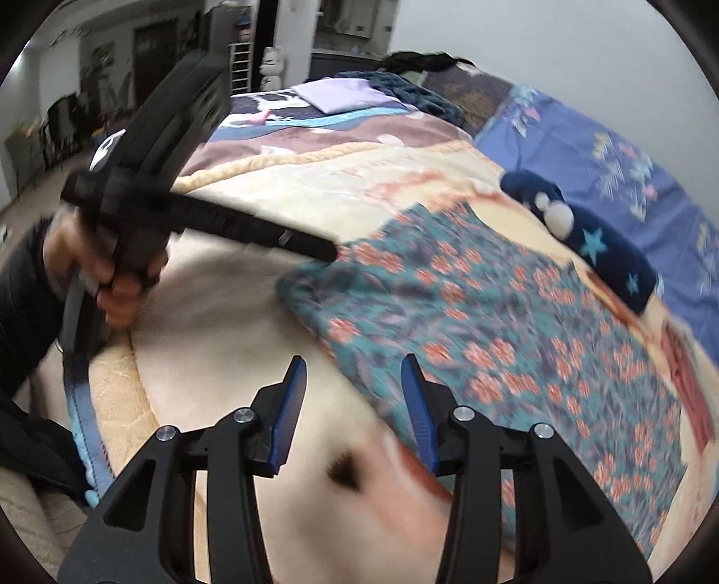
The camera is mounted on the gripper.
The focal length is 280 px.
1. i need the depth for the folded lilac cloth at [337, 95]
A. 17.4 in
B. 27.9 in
B. 27.9 in
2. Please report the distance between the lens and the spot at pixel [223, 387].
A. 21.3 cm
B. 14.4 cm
B. 14.4 cm
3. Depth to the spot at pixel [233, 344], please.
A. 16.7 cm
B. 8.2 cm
A. 16.7 cm
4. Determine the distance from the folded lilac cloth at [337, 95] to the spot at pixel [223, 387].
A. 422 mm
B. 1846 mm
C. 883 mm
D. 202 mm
C. 883 mm
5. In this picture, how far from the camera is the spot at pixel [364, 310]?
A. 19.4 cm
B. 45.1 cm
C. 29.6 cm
A. 19.4 cm
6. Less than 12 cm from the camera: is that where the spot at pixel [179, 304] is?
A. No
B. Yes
A. No
